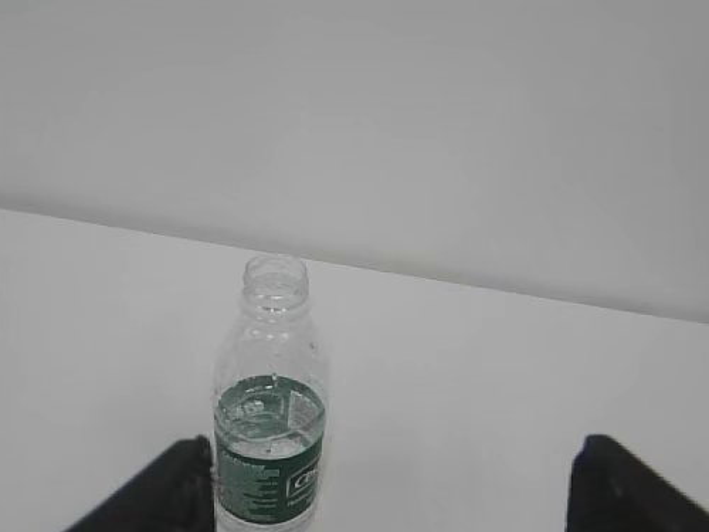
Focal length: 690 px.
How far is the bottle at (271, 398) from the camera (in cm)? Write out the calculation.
Real size ≈ 5.6 cm
Opposite edges: (213, 398), (326, 398)
Size in pixels = 326 − 213 = 113 px
Distance = focal length × real size / size in pixels = 690 × 5.6 / 113 = 34.2 cm
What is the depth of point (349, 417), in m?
0.481
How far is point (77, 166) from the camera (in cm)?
60.6
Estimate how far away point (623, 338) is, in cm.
59.1
